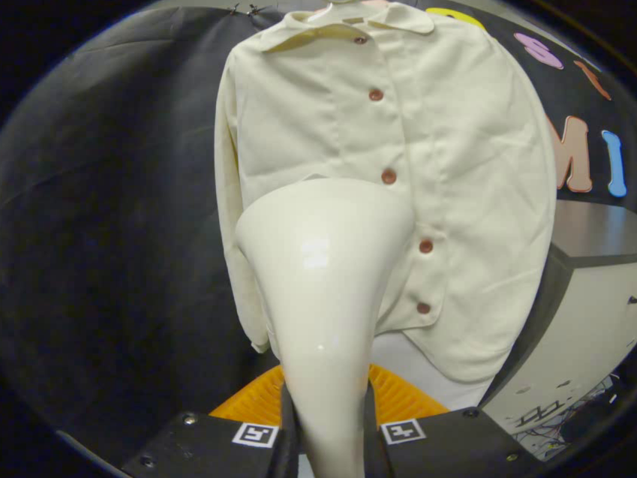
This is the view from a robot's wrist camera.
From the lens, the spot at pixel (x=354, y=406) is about 84 mm away.
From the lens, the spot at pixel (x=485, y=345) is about 230 mm away.
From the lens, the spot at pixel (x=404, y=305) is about 267 mm away.
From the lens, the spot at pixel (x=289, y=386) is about 95 mm away.
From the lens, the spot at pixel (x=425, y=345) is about 270 mm away.
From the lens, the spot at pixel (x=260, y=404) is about 82 mm away.
